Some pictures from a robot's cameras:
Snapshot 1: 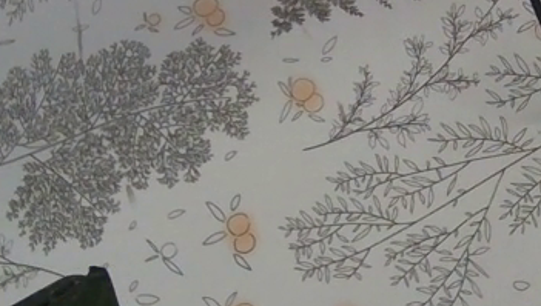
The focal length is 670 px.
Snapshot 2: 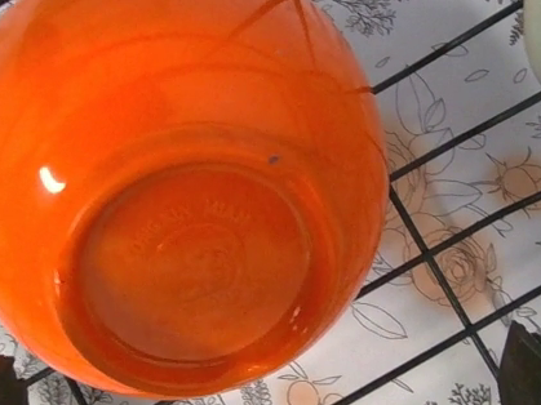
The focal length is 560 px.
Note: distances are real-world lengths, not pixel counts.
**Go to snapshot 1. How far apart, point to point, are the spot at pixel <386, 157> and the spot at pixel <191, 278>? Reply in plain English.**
About 9.3 cm, straight-line.

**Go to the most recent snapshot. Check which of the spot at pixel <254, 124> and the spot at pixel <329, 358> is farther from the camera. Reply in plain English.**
I think the spot at pixel <329, 358>.

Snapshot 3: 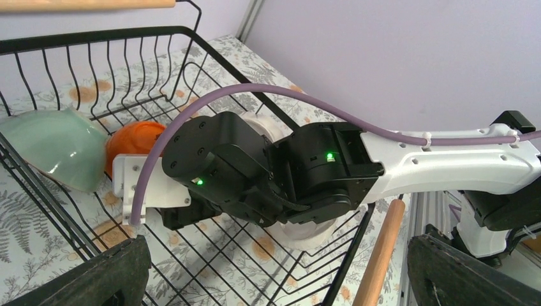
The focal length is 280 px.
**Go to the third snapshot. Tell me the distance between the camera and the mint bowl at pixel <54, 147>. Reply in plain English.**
About 28.9 cm from the camera.

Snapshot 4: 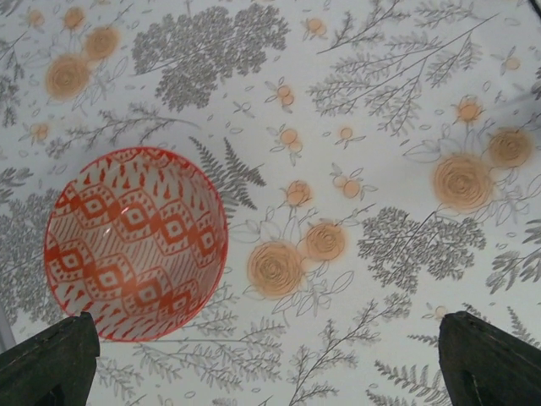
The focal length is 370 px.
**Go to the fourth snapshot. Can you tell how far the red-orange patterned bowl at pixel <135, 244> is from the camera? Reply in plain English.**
It's 26.4 cm away.

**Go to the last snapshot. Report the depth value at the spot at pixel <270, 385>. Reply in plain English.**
I'd estimate 25.2 cm.

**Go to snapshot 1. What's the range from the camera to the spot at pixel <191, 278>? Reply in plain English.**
I'd say 29.2 cm.

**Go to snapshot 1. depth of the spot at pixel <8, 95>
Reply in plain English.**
I'd say 32.8 cm.

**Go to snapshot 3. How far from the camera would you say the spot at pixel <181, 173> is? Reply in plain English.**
Its depth is about 20.1 cm.

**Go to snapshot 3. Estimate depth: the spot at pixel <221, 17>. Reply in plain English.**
Roughly 73.7 cm from the viewpoint.

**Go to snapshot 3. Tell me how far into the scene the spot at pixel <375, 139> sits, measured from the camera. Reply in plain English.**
It's 25.5 cm away.

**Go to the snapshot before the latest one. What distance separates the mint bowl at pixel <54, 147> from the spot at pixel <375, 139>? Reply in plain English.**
Approximately 32.8 cm.

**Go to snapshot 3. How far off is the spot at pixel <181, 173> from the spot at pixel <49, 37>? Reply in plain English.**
Straight line: 26.7 cm.

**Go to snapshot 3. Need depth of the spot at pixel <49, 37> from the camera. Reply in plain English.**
The spot at pixel <49, 37> sits about 31.5 cm away.

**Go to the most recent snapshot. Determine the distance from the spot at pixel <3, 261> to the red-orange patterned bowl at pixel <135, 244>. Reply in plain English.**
11.8 cm

